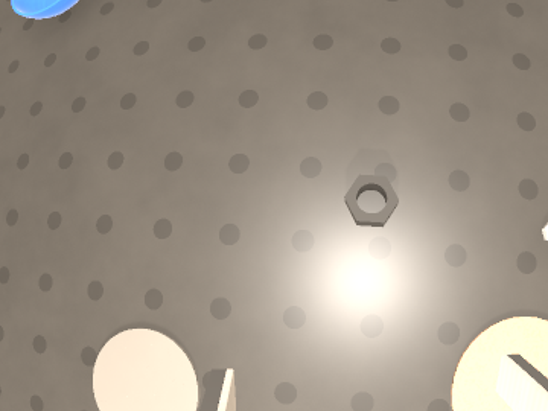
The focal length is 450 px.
Tell me the end-effector-frame translation to the coaster at (146, 387). Answer in a sentence. Answer: Relative to the gripper's fingertips, the coaster at (146, 387) is positioned 123 millimetres left, 107 millimetres down and 193 millimetres forward.
Work out how much the end effector should move sideways and vertically to point at the coaster at (480, 379). Answer in a sentence. Answer: The alignment correction needed for the coaster at (480, 379) in the end effector's frame is 114 millimetres right and 85 millimetres down.
What's the horizontal offset of the nut at (376, 186) from the tool tip in this view? Answer in a sentence. Answer: With respect to the gripper tips, the lateral displacement of the nut at (376, 186) is 43 millimetres right.
